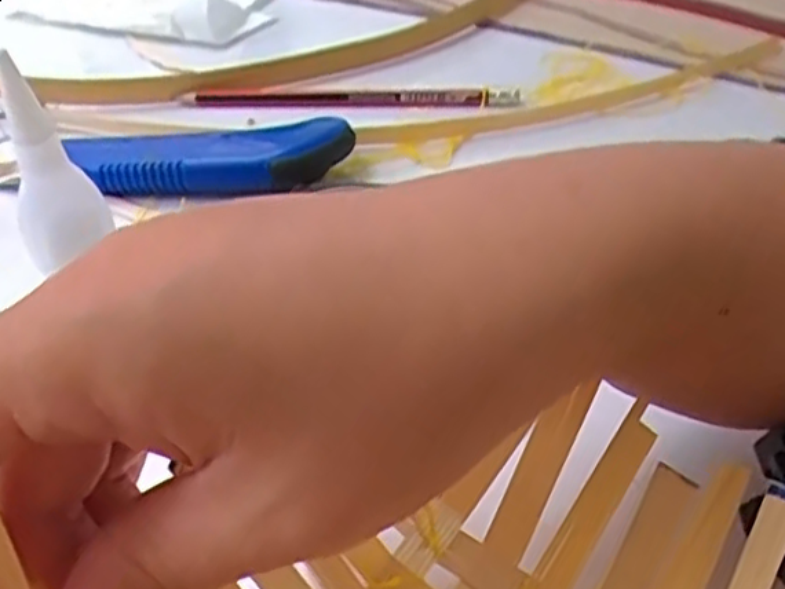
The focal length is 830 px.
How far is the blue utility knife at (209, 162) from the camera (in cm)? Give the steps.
Edges: (76, 165), (356, 143)
Physical size across the line of sight ≈ 11.8 cm
Size in the image = √((356 - 76)² + (165 - 143)²) = 281 px
Depth = focal length × physical size / size in the image = 830 × 11.8 / 281 = 34.9 cm
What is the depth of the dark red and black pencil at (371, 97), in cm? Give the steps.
Edges: (182, 97), (520, 97)
Physical size across the line of sight ≈ 16.3 cm
Size in the image = 520 - 182 = 338 px
Depth = focal length × physical size / size in the image = 830 × 16.3 / 338 = 40.0 cm
